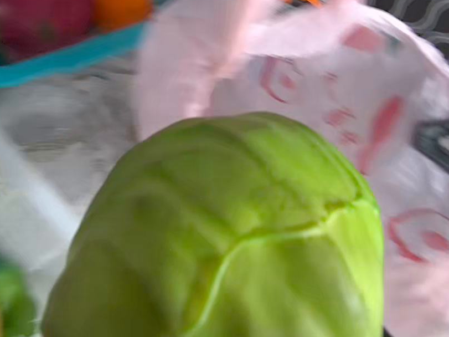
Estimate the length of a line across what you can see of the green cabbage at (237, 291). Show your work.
Real size ≈ 6.4 cm
Edge pixels: (52, 291), (382, 291)
Size in pixels = 382 - 52 = 330 px
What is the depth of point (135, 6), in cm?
37.1
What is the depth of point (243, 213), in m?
0.067
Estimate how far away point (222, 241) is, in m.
0.064
